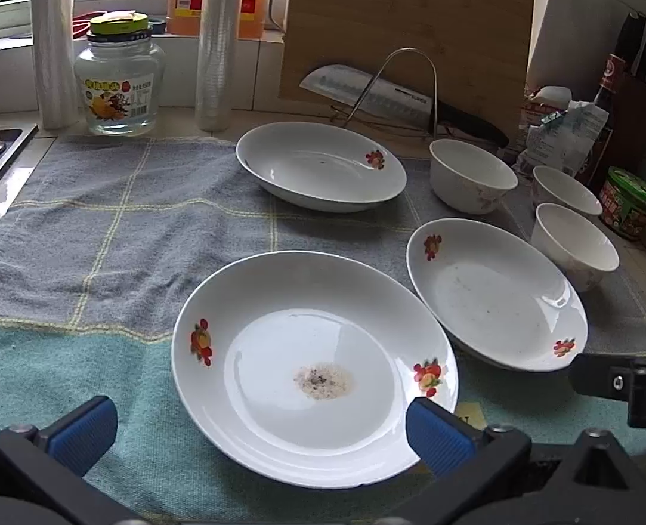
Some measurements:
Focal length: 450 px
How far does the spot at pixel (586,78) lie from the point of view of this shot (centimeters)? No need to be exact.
approx. 64 cm
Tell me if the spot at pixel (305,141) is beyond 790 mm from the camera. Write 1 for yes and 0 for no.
0
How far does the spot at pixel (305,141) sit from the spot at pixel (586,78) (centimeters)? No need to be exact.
approx. 53 cm
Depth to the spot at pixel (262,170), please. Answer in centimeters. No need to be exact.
approx. 47 cm
